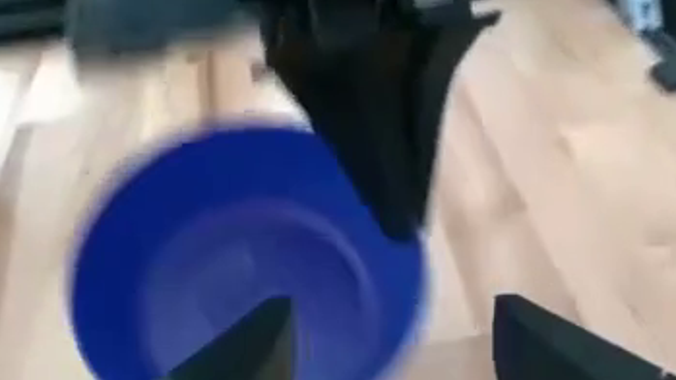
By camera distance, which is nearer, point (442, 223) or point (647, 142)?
point (442, 223)

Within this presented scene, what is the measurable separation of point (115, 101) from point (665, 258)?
389 mm

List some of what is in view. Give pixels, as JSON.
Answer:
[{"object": "bowl", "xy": [235, 284]}]

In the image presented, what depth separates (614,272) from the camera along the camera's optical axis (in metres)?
0.328

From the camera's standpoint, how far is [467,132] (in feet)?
1.385

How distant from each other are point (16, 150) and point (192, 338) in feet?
0.980

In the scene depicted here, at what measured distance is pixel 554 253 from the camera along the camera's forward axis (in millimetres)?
341

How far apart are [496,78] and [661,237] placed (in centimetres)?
17.5

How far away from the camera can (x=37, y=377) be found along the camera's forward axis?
1.007 ft

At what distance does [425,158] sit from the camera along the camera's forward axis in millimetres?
210

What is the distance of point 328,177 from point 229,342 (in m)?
0.146

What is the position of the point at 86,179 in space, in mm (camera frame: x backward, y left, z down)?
(-415, 166, -7)

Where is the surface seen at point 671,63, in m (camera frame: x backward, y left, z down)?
(-0.451, -0.239, -0.091)

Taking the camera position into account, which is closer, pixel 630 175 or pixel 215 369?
pixel 215 369

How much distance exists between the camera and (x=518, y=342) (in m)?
0.091

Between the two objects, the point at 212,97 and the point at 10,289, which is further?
the point at 212,97

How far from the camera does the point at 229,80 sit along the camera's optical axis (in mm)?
489

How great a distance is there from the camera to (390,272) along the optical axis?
222 millimetres
